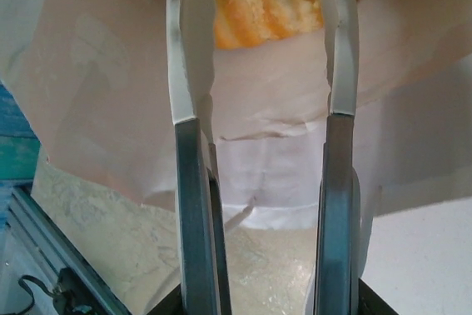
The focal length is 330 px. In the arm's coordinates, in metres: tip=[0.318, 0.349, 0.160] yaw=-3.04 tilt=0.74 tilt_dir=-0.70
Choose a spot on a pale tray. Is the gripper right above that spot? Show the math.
Pale tray: pixel (449, 259)
Going straight down, the gripper lands at: (271, 293)
Error right in the image: about 0.035 m
Error up in the image: about -0.015 m (measured parallel to the ground, though from here the point appears above the landing spot)
Image right, in the arm's axes = (cos(yaw), sin(yaw)) = (cos(-3.04), sin(-3.04)) = (-0.995, -0.101)
Image up, in the arm's axes = (-sin(yaw), cos(yaw)) = (0.101, -0.995)
Move = error right * image right + error up * image up = 0.035 * (-0.995, -0.101) + (-0.015) * (0.101, -0.995) = (-0.036, 0.011) m
Goal = tip + move = (0.318, 0.349) + (-0.036, 0.011) = (0.282, 0.360) m
Length of the move = sqrt((-0.036)^2 + 0.011^2) = 0.038 m
Lined up (within 0.02 m)? 0.038 >= 0.02, so no
